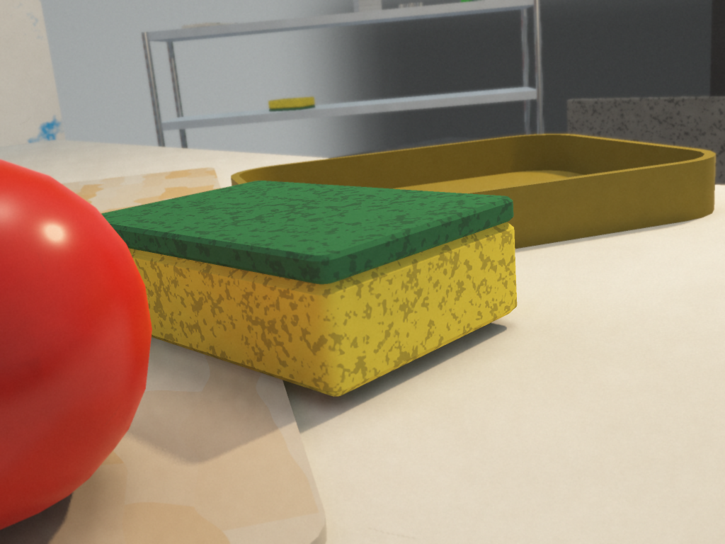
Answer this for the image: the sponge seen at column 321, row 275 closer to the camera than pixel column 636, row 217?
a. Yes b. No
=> a.
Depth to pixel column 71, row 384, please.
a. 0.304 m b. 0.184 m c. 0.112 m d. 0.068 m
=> c.
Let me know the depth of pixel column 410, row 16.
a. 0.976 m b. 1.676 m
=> b.
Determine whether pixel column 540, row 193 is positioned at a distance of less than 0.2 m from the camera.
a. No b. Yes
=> a.
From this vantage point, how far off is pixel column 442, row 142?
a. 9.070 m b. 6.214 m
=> b.
